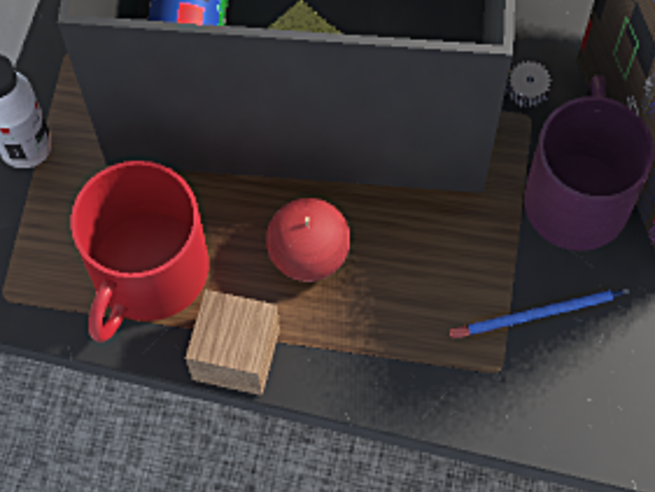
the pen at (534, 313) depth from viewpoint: 1.117 m
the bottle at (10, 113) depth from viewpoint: 1.095 m
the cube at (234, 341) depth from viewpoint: 1.063 m
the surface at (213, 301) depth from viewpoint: 1.074 m
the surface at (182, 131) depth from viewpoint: 1.108 m
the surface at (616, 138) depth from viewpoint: 1.126 m
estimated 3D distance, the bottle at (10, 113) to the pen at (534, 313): 0.420 m
